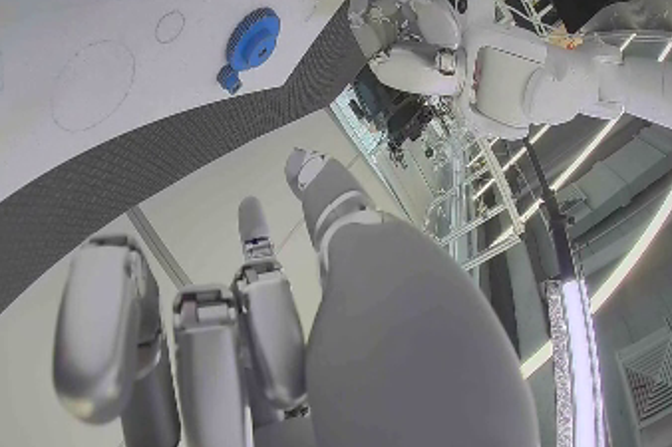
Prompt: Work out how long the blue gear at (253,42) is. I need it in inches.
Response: It measures roughly 2.3in.

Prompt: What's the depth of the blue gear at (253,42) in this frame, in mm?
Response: Roughly 220mm from the viewpoint.

